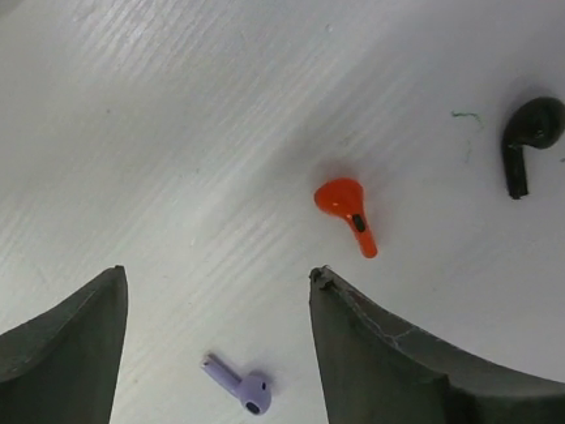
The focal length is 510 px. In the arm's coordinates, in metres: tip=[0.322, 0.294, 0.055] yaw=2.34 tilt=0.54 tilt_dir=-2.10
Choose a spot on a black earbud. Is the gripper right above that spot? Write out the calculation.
Black earbud: at (535, 124)
Going straight down, the gripper lands at: (236, 225)
Error right in the image ≈ 0.091 m
Error up in the image ≈ 0.042 m
Image right, in the arm's axes = (cos(yaw), sin(yaw)) = (cos(2.34), sin(2.34)) = (-0.696, 0.718)
Image up, in the arm's axes = (-sin(yaw), cos(yaw)) = (-0.718, -0.696)
Move = error right * image right + error up * image up = 0.091 * (-0.696, 0.718) + 0.042 * (-0.718, -0.696) = (-0.093, 0.036) m
Target = tip + move = (0.322, 0.294) + (-0.093, 0.036) = (0.229, 0.330) m
Distance to move = sqrt((-0.093)^2 + 0.036^2) = 0.100 m
Lined up (within 0.02 m)? 0.100 >= 0.02, so no
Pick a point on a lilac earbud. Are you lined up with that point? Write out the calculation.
Lilac earbud: at (252, 389)
Going straight down, the gripper lands at: (236, 225)
Error right in the image ≈ 0.008 m
Error up in the image ≈ -0.069 m
Image right, in the arm's axes = (cos(yaw), sin(yaw)) = (cos(2.34), sin(2.34)) = (-0.696, 0.718)
Image up, in the arm's axes = (-sin(yaw), cos(yaw)) = (-0.718, -0.696)
Move = error right * image right + error up * image up = 0.008 * (-0.696, 0.718) + (-0.069) * (-0.718, -0.696) = (0.044, 0.054) m
Target = tip + move = (0.322, 0.294) + (0.044, 0.054) = (0.366, 0.348) m
Distance to move = sqrt(0.044^2 + 0.054^2) = 0.070 m
Lined up (within 0.02 m)? 0.070 >= 0.02, so no
